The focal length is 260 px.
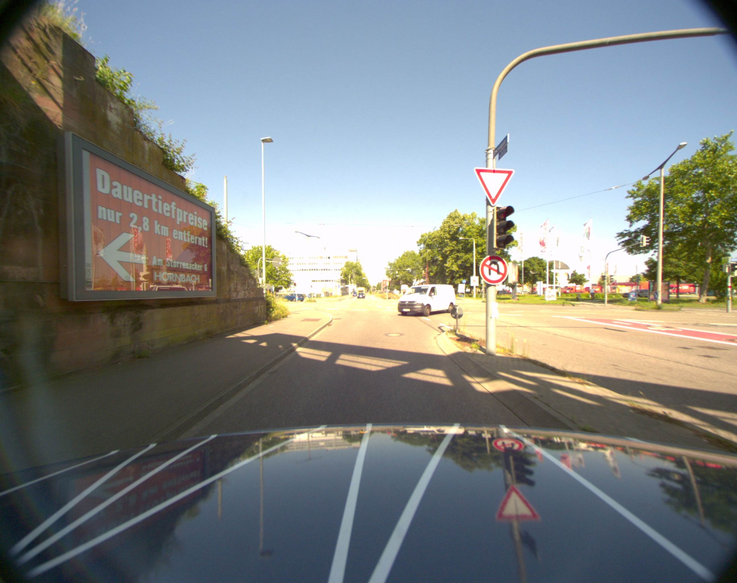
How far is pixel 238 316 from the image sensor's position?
1011cm

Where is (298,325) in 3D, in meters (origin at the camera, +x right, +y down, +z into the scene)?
(-3.46, 1.48, 12.48)

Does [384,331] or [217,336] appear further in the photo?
[384,331]

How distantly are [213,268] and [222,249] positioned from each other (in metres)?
1.19

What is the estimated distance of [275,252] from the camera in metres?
75.0

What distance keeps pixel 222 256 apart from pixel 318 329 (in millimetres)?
4590

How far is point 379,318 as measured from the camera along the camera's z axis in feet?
52.6

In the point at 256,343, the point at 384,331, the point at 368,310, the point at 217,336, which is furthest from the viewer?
the point at 368,310

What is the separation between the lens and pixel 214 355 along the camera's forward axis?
21.8 ft

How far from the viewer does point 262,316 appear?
40.0ft

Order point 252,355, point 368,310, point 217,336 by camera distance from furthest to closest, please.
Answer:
1. point 368,310
2. point 217,336
3. point 252,355

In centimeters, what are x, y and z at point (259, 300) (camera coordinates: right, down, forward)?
(-515, 30, 1206)

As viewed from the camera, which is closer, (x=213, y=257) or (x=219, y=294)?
(x=213, y=257)

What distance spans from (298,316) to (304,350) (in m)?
9.06

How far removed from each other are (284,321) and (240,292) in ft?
12.1

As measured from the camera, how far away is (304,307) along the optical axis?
89.1ft

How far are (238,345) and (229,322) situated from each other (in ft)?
6.56

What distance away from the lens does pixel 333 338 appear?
9.47 metres

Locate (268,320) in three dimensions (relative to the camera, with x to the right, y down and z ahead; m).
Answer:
(-5.00, 1.31, 12.73)

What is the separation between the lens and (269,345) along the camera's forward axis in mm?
7852

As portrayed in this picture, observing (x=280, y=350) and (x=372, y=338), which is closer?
(x=280, y=350)

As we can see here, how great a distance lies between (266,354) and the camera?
22.2 feet

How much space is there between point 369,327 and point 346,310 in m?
11.2
